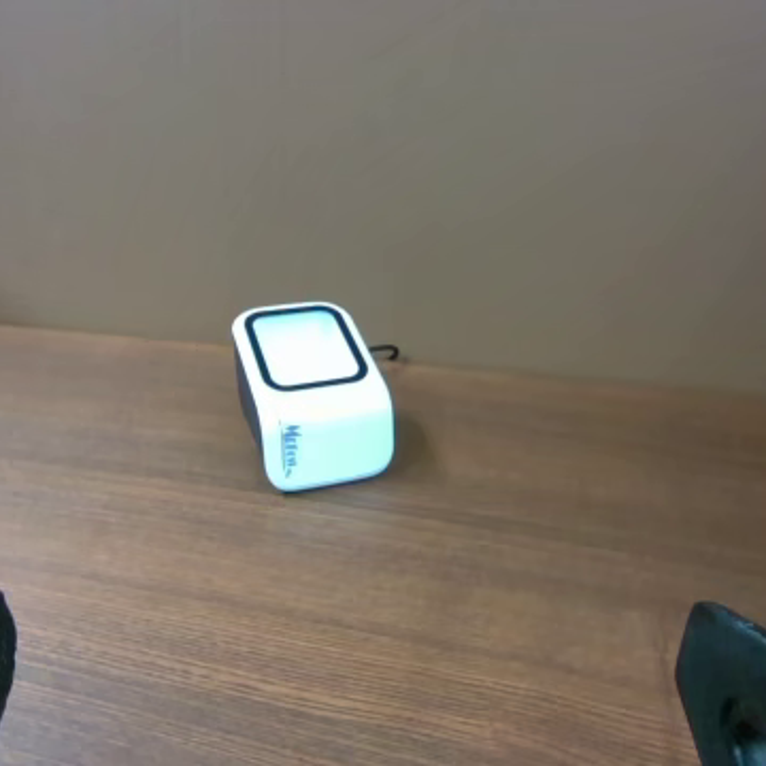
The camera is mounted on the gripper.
Operator: How far do the arm's fingertips sit from the scanner near x=309, y=398? No need to be exact. Spell it out.
Robot: thirty-five centimetres
